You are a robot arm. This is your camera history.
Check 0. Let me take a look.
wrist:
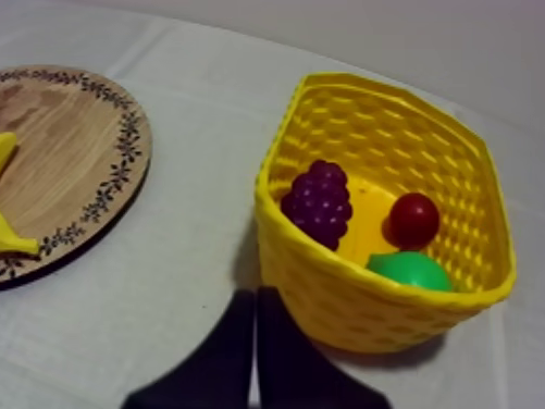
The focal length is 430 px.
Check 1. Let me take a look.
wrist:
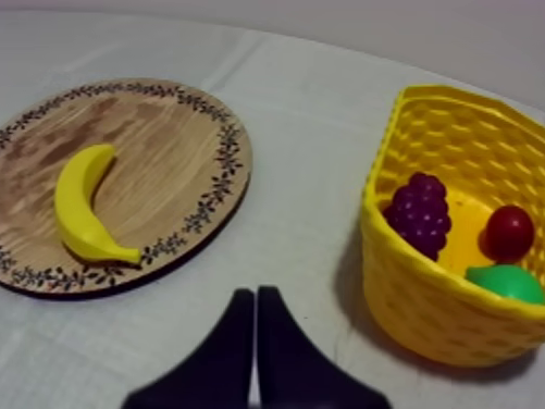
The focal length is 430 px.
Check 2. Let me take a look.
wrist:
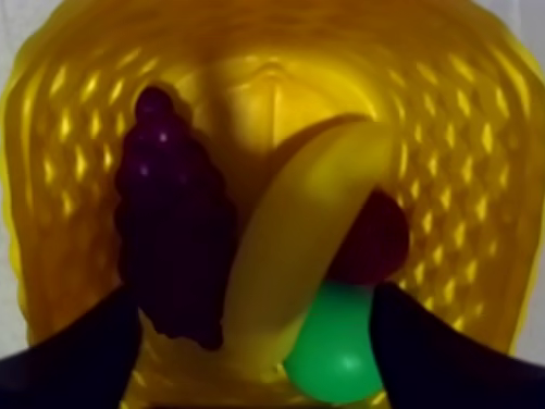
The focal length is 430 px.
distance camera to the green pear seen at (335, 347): 18.5 cm
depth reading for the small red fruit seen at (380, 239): 19.1 cm
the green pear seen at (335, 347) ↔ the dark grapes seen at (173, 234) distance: 9.0 cm
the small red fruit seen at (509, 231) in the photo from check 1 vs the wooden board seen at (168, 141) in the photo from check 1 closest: the small red fruit
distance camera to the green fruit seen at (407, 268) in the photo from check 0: 28.1 cm
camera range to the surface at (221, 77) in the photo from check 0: 49.8 cm
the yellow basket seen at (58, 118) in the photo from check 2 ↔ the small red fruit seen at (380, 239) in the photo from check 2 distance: 14.4 cm
